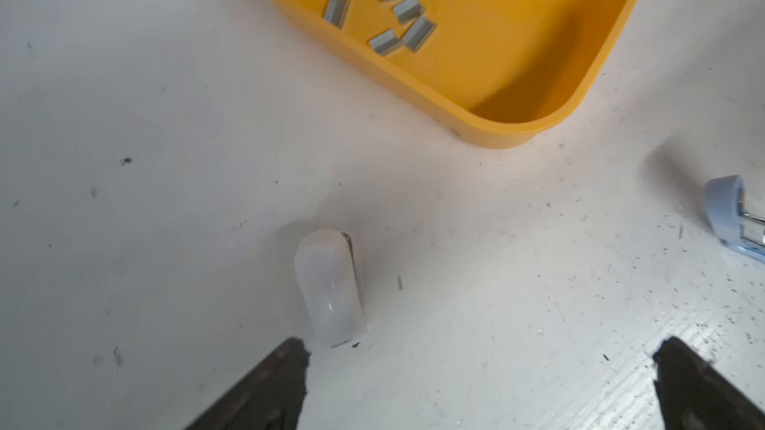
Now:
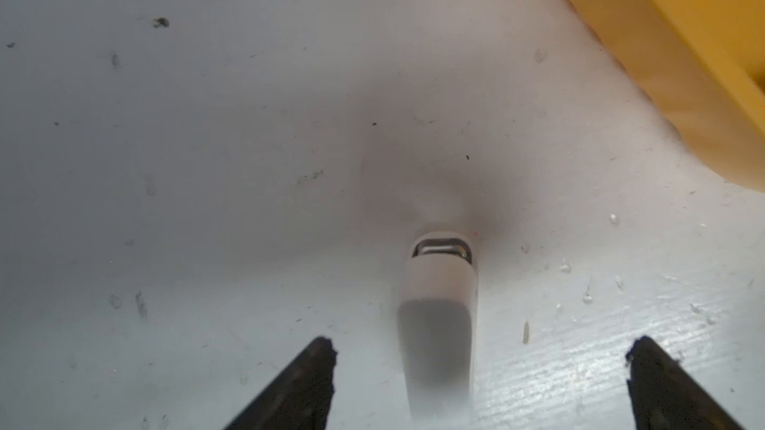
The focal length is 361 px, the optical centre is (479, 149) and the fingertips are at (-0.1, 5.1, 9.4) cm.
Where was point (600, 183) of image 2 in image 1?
[424, 175]
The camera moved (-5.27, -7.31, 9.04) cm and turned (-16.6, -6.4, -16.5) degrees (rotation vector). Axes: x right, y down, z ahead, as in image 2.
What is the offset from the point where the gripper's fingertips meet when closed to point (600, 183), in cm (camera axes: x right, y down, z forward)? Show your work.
Match in image 1: (424, 175)
Lens distortion: small
Corrected for the turn = (424, 175) rotated by (16.6, 6.4, 16.5) degrees = (474, 59)
Disparity in x = 474 − 600 = -126 px
Pixels from centre = 474 − 479 = -5 px
Depth = (focal length × move right − pixels from centre × move ahead) ÷ disparity = (361 × (-5.27) − (-5) × 9.04) ÷ (-126) = (-1902.47 − (-45.2)) ÷ (-126) = -1857.27 ÷ (-126) = 14.7 cm
Right of the camera = (x − centre x) × depth ÷ focal length = (600 − 479) × 14.7 ÷ 361 = 4.9 cm
Down from the camera = (y − centre y) × depth ÷ focal length = (183 − 149) × 14.7 ÷ 361 = 1.4 cm
From the fingertips = (right, down, depth) − fingertips = (4.9, 1.4, 14.7) − (-0.1, 5.1, 9.4) = (5.0, -3.7, 5.3) cm
Between the fingers? no
